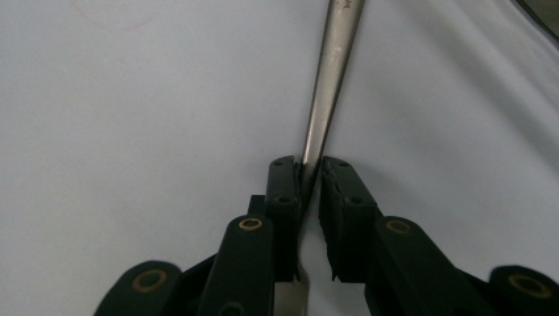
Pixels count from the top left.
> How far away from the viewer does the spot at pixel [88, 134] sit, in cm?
It's roughly 10.8 cm from the lens.
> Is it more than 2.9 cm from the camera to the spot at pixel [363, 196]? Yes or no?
Yes.
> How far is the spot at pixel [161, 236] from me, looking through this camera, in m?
Maybe 0.110 m.
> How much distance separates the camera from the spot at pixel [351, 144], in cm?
Approximately 10.5 cm.
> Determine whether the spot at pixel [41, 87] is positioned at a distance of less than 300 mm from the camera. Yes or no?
Yes.
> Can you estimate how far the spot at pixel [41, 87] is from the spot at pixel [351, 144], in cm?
It's about 11.8 cm.
